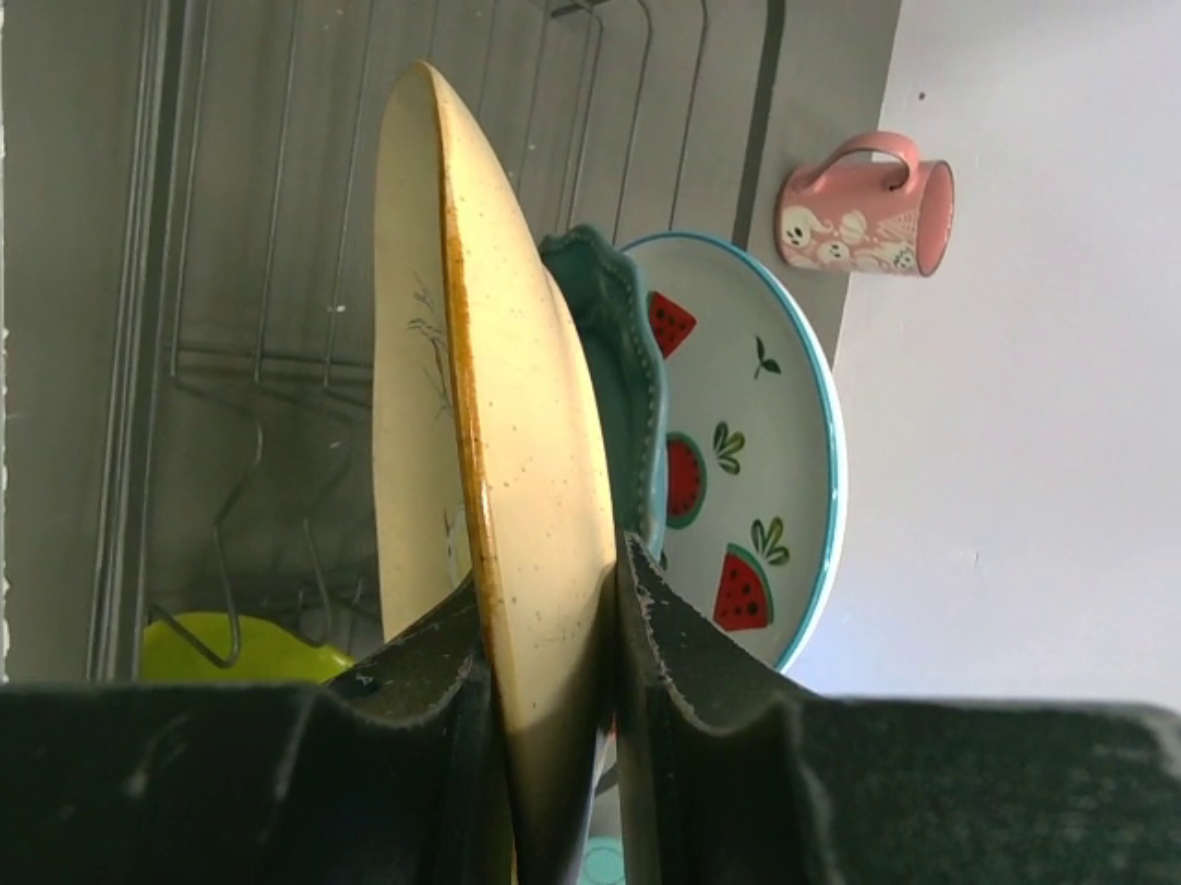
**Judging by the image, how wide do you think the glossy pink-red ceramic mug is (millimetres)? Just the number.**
136

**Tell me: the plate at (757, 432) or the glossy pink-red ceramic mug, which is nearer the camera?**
plate

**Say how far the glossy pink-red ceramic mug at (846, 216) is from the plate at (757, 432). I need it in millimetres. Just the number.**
363

